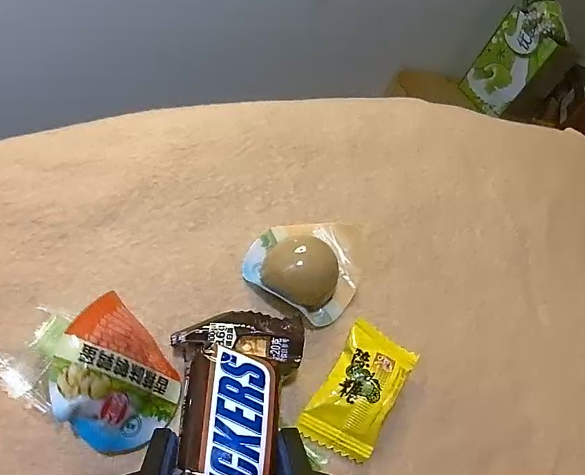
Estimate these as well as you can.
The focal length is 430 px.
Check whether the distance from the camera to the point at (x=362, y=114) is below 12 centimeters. no
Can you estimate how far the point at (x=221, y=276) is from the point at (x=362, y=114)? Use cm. Roughly 13.3 centimeters.
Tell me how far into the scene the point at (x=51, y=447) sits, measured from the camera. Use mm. Estimated at 98 millimeters.
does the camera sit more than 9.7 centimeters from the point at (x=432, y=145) yes
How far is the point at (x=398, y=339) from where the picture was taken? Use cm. I'd estimate 15.8 centimeters.
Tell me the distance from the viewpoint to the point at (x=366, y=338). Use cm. Roughly 14.5 centimeters from the viewpoint.
